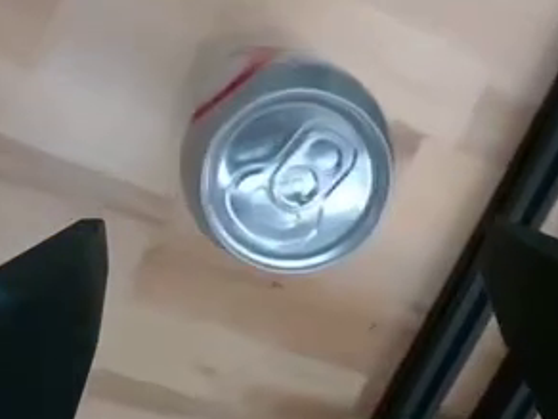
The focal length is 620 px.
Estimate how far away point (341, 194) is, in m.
0.18
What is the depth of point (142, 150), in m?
0.29
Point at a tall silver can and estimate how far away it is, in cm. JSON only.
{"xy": [287, 142], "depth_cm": 17.6}
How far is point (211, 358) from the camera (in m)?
0.33
